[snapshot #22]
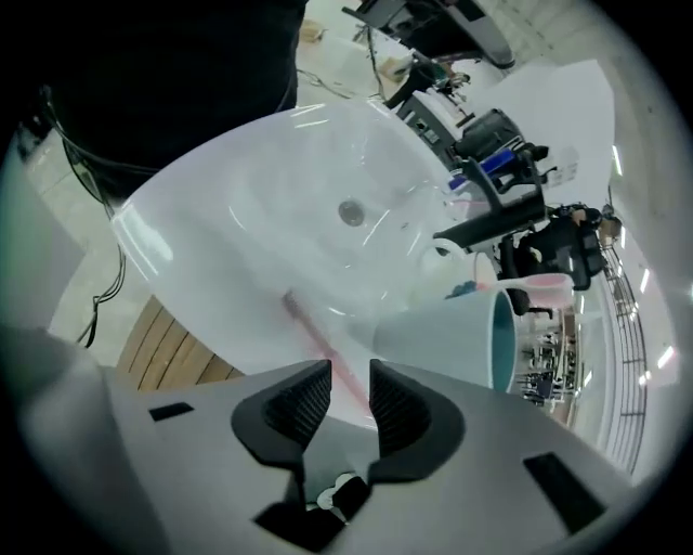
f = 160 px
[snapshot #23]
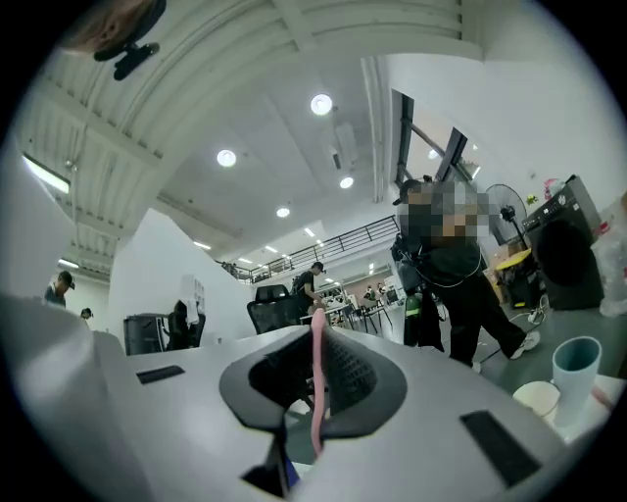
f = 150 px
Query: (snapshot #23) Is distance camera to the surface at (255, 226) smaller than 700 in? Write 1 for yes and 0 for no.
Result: 1
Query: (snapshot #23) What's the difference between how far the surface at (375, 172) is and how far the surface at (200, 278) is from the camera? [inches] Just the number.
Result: 68.4
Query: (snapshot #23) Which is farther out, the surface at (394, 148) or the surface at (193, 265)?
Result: surface at (394, 148)
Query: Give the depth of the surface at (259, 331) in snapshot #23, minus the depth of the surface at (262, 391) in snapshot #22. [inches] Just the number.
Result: 45.1
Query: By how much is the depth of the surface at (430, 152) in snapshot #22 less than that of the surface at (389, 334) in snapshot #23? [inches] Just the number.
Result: 81.6
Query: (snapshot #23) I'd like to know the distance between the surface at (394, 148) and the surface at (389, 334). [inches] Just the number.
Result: 204.7
